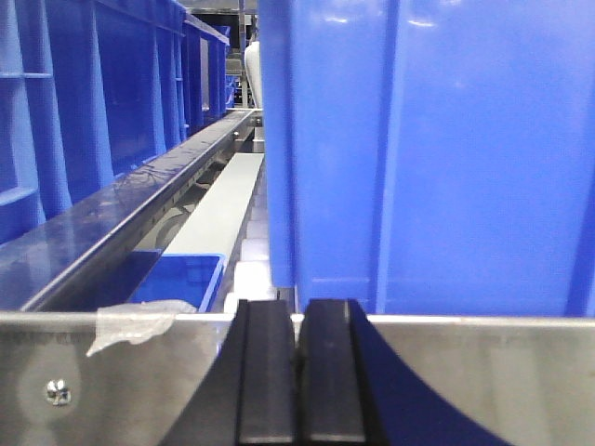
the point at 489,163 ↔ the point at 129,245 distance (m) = 0.225
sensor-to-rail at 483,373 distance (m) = 0.186
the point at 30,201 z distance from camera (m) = 0.232
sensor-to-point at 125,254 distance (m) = 0.292
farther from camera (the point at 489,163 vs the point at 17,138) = point at 17,138
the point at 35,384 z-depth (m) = 0.186
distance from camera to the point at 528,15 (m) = 0.156
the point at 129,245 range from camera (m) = 0.301
